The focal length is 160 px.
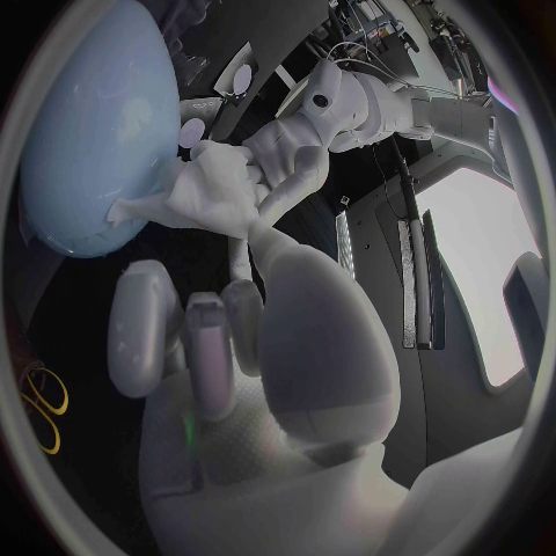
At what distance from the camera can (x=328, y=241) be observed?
2.084 m

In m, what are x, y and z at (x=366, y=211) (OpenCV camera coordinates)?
(1.484, -0.854, 2.152)

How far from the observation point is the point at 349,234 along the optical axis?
2.279 metres

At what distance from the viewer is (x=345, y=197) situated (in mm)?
2459

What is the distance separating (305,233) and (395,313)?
1.136m

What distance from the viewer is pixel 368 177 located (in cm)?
214.7

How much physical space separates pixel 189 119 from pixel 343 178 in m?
2.672

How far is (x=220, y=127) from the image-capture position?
0.467m

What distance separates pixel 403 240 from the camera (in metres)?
0.425

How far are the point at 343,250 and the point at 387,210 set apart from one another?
82.8 centimetres

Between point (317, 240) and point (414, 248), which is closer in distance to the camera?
point (414, 248)

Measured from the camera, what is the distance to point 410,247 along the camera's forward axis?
408 mm

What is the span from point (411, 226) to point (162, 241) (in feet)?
3.249

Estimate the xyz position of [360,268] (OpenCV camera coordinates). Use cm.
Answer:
(111.6, -10.2, 181.7)

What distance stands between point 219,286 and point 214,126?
549mm

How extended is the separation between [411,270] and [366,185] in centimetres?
251.3

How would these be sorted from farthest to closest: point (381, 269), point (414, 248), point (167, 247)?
point (381, 269) → point (167, 247) → point (414, 248)

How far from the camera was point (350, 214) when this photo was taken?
8.057ft

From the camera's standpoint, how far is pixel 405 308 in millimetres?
378

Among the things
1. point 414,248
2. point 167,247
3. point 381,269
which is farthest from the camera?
point 381,269

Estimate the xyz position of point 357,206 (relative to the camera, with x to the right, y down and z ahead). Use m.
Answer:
(1.462, -1.000, 2.395)

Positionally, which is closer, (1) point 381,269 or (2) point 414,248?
(2) point 414,248
